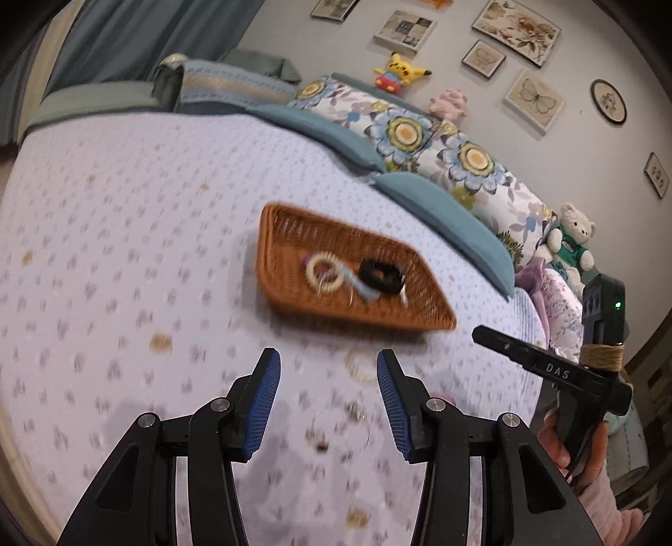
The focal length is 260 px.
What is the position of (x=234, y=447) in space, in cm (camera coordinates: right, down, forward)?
(-2.8, 4.7, 6.1)

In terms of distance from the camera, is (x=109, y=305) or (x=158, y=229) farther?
(x=158, y=229)

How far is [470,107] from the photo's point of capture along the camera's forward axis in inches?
37.97

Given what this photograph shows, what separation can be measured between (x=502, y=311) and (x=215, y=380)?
77.2 cm

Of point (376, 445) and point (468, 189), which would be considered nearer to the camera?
point (376, 445)

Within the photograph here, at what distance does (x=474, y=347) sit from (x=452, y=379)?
139 millimetres

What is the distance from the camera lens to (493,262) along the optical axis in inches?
29.24

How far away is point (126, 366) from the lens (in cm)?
15.8

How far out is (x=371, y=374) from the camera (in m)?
0.293

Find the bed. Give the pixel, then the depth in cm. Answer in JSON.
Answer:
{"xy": [126, 219], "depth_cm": 26.2}

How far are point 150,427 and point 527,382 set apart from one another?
0.707 meters

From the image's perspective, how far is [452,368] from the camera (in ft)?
1.187

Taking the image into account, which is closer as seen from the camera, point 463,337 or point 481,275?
point 463,337

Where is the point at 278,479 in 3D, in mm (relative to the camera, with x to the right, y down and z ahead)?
(-41, 150, 159)

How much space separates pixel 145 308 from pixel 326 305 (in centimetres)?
18.2

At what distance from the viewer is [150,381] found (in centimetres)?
16.3

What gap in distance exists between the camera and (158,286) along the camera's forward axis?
230mm

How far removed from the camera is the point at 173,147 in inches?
18.48
